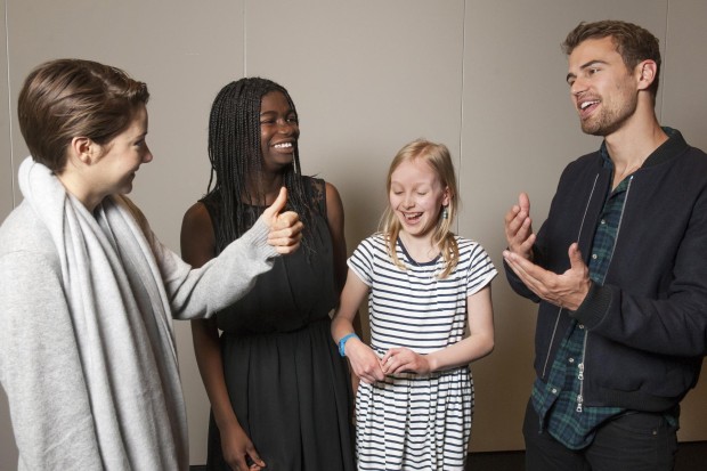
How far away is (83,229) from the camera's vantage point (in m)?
1.14

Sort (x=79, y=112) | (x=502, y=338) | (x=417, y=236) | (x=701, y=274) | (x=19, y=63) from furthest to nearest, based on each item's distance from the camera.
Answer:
(x=502, y=338)
(x=19, y=63)
(x=417, y=236)
(x=701, y=274)
(x=79, y=112)

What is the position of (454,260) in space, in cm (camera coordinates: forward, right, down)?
(161, 27, 7)

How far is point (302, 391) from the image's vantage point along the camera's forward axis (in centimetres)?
166

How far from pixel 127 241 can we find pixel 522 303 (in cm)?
225

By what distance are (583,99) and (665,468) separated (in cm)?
95

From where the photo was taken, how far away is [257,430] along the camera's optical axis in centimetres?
164

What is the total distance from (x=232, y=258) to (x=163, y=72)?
1616 mm

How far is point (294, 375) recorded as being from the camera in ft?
5.47

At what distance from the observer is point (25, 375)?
1.00 metres

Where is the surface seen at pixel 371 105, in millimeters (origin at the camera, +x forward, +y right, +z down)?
(2809, 82, -603)

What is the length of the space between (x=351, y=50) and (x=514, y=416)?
202 cm

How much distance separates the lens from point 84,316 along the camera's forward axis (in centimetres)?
108

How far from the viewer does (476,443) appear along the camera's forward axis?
3148 millimetres

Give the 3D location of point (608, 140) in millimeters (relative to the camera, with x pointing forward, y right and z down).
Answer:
(1622, 683, -254)

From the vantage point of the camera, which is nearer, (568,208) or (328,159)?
(568,208)

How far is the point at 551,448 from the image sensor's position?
166cm

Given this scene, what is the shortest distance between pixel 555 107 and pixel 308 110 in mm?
1217

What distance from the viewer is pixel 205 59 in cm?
270

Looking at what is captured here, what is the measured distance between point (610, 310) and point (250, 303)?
2.99 ft

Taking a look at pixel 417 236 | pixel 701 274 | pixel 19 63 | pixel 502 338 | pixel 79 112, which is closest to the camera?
pixel 79 112

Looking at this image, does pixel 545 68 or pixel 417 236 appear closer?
pixel 417 236
